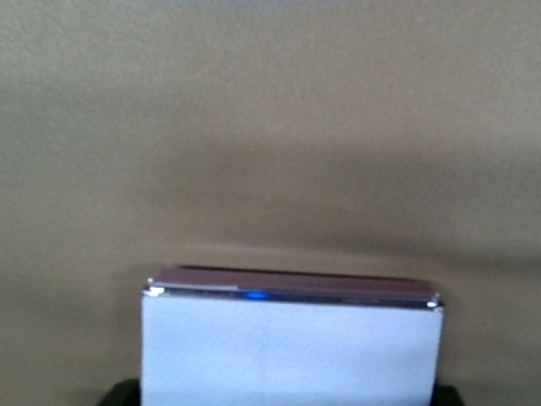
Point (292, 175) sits 13.7 cm from the camera.
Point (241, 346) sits 13.0 cm from the camera.
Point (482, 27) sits 12.6 cm from the camera.
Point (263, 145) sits 13.6 cm from the camera.
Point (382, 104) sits 13.2 cm from the camera.
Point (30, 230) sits 14.6 cm from the camera.
